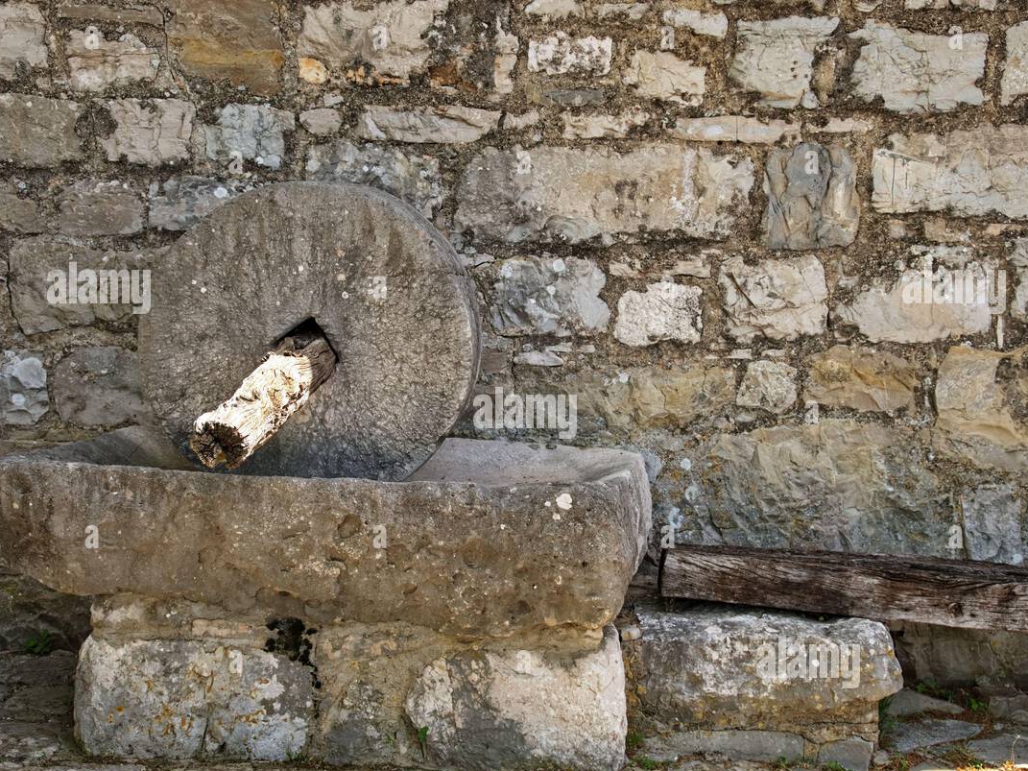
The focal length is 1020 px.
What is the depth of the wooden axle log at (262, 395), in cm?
224.8
